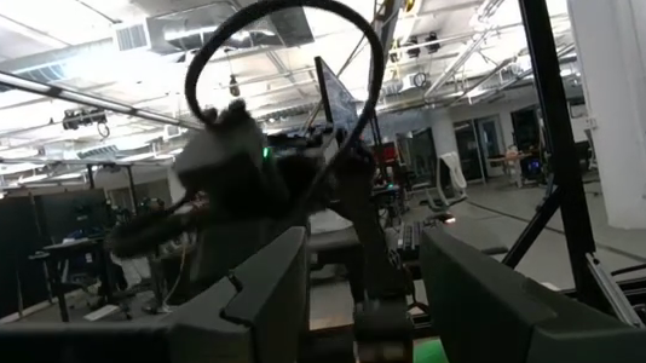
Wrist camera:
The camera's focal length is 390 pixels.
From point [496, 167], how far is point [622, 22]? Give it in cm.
251.5 centimeters or so.

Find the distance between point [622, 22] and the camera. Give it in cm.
About 318.0 centimeters.

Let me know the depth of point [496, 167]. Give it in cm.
About 542.3 centimeters from the camera.

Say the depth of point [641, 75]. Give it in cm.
The camera is 318.0 centimeters from point [641, 75].

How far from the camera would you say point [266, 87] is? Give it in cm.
Looks like 523.8 centimeters.

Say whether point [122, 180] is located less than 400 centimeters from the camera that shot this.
no

